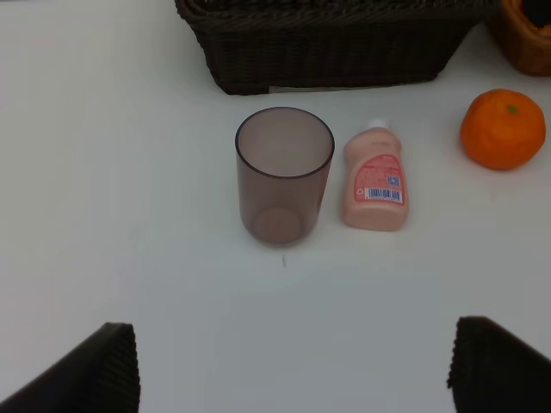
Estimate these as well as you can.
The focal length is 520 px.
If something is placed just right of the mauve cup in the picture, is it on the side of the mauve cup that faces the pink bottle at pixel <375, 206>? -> Yes
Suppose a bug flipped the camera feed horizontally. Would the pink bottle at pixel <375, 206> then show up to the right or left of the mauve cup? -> Left
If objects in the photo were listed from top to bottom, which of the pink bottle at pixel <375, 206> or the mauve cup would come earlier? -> The mauve cup
